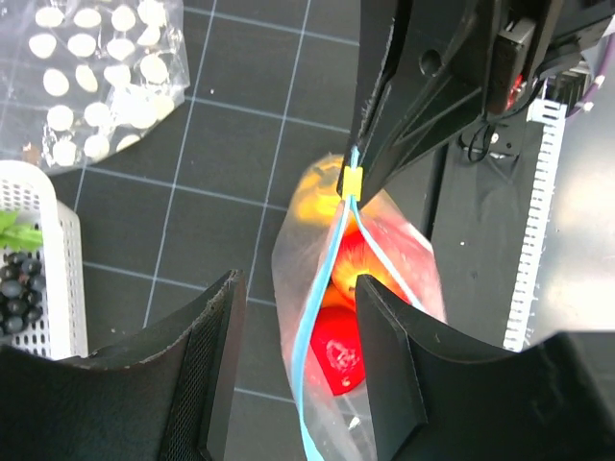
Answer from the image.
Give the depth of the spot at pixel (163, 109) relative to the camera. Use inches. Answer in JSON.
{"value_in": 16.8}

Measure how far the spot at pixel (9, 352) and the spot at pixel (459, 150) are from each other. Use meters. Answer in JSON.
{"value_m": 0.461}

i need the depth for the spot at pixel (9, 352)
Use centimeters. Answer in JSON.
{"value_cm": 3.5}

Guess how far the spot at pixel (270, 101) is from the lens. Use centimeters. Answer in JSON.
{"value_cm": 43.9}

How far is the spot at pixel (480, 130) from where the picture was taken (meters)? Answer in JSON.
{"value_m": 0.427}

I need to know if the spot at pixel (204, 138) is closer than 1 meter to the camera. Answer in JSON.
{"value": true}

